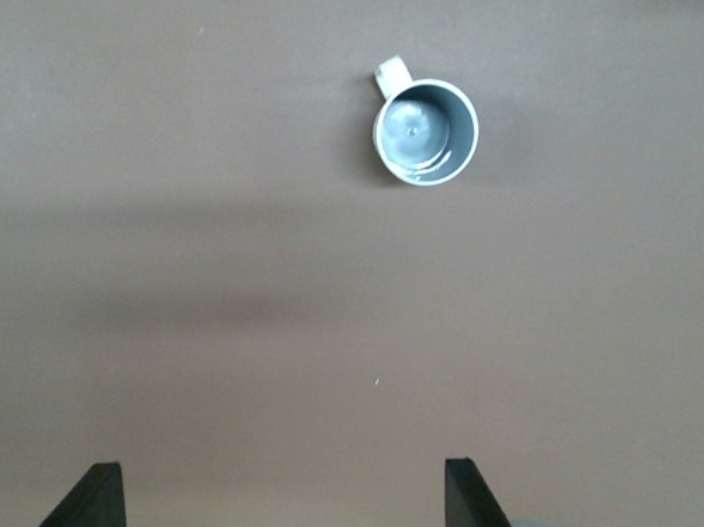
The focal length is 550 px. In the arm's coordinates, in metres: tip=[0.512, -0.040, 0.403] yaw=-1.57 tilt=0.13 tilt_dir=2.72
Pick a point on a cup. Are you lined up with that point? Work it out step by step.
Cup: at (426, 123)
Spot straight below the gripper: (328, 237)
Gap right in the image ≈ 0.095 m
Gap up in the image ≈ 0.111 m
Image right, in the arm's axes = (cos(yaw), sin(yaw)) = (cos(-1.57), sin(-1.57)) = (0.001, -1.000)
Image up, in the arm's axes = (-sin(yaw), cos(yaw)) = (1.000, 0.001)
Move = gap right × image right + gap up × image up = 0.095 × (0.001, -1.000) + 0.111 × (1.000, 0.001) = (0.111, -0.095) m
Goal = tip + move = (0.512, -0.040) + (0.111, -0.095) = (0.623, -0.135) m
Distance to move = √(0.111² + (-0.095)²) = 0.146 m
Lined up (within 0.02 m)? 0.146 ≥ 0.02, so no
